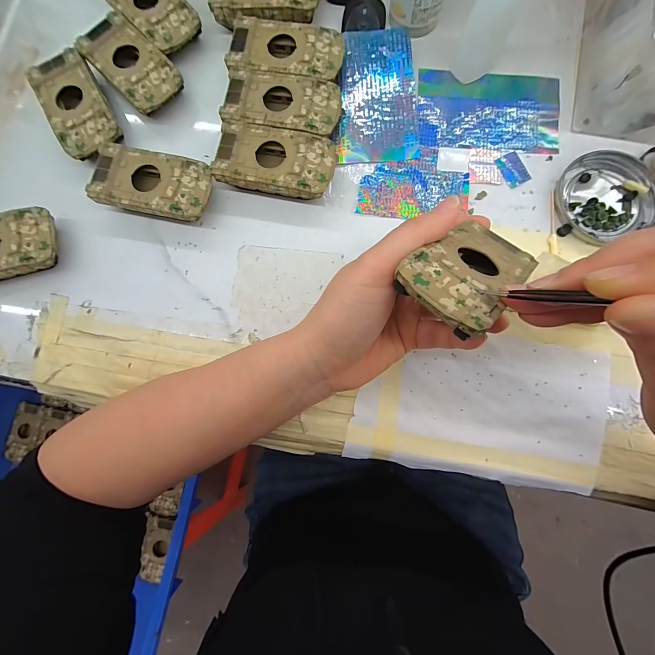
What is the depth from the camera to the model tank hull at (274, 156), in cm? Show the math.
Edges: (216, 150), (334, 172)
True span across the view ~ 10.1 cm
Apparent span = sqrt((334 - 216)**2 + (172 - 150)**2) = 120 px
Focal length ~ 300 px
Distance = focal length * true span / apparent span = 300 * 10.1 / 120 = 25.2 cm
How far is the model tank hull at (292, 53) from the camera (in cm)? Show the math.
Edges: (231, 42), (343, 55)
True span across the view ~ 10.0 cm
Apparent span = sqrt((343 - 231)**2 + (55 - 42)**2) = 113 px
Distance = focal length * true span / apparent span = 300 * 10.0 / 113 = 26.5 cm
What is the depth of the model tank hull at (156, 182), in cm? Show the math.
Edges: (93, 171), (210, 194)
True span across the view ~ 10.2 cm
Apparent span = sqrt((210 - 93)**2 + (194 - 171)**2) = 119 px
Distance = focal length * true span / apparent span = 300 * 10.2 / 119 = 25.7 cm
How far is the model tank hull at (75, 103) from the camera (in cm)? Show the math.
Edges: (47, 60), (97, 152)
True span across the view ~ 9.4 cm
Apparent span = sqrt((97 - 47)**2 + (152 - 60)**2) = 105 px
Distance = focal length * true span / apparent span = 300 * 9.4 / 105 = 26.9 cm
